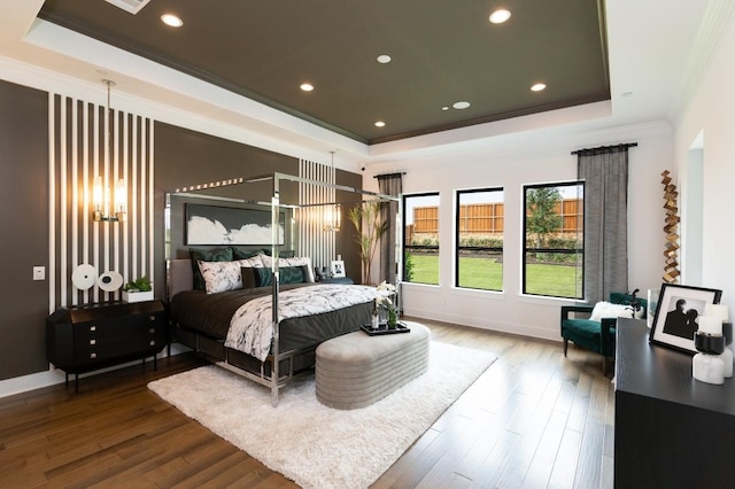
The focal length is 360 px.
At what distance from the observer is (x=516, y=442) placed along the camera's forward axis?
262 centimetres

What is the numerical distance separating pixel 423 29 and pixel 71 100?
3.52m

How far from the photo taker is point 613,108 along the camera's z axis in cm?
400

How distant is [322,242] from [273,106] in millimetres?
2532

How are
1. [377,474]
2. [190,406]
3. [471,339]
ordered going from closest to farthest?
[377,474]
[190,406]
[471,339]

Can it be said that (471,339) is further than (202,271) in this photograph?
Yes

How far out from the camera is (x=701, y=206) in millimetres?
3342

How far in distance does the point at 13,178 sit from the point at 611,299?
6.63m

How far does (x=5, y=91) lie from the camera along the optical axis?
3215mm

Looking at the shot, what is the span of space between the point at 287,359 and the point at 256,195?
9.97 ft

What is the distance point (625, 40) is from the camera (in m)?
2.57

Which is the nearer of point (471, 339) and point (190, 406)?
point (190, 406)

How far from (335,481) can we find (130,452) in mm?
1474

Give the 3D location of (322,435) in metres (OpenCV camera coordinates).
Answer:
(-0.34, 1.41, 2.63)

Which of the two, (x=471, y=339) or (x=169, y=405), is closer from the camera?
(x=169, y=405)

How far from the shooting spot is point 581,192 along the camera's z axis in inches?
207

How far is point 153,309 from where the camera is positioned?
12.5 feet

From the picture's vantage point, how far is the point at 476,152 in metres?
5.92

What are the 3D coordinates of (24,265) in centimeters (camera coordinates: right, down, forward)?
(-323, 20, 335)

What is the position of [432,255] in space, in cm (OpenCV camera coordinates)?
(122, 20, 668)

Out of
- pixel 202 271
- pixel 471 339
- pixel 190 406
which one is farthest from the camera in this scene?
pixel 471 339

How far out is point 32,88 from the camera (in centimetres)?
335

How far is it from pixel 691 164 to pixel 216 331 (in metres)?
4.81
